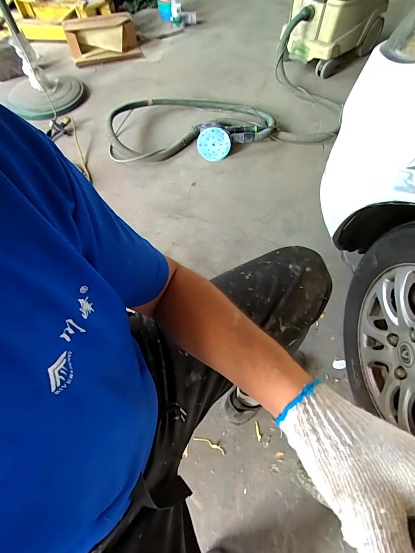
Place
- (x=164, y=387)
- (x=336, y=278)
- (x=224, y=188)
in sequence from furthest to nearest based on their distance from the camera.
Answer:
(x=224, y=188), (x=336, y=278), (x=164, y=387)

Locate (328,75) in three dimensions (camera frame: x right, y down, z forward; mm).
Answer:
(708, -1181, 1675)

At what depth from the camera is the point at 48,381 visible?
20.4 centimetres

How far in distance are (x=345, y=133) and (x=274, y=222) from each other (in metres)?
0.41

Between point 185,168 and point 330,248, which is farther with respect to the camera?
point 185,168

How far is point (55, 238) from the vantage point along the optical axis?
0.644 ft

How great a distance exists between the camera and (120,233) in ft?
0.89

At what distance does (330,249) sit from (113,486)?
3.256 ft

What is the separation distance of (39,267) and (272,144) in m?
1.40

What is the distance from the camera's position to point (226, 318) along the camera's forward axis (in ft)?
0.95

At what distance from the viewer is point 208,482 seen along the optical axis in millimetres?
716

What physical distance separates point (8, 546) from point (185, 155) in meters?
1.41

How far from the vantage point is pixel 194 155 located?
4.476ft

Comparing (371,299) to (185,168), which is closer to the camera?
(371,299)

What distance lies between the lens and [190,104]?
151.2cm

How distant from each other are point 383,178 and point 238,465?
909mm

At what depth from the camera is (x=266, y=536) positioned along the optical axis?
0.66 metres

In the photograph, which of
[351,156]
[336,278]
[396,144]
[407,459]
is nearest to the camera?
[407,459]

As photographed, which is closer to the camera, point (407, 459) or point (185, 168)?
point (407, 459)

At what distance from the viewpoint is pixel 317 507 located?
27.42 inches

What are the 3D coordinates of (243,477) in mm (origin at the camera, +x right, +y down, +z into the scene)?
(90, 505, 718)

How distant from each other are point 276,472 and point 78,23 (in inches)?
98.02

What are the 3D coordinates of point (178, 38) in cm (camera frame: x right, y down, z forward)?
(-18.4, -150.4, 180.7)
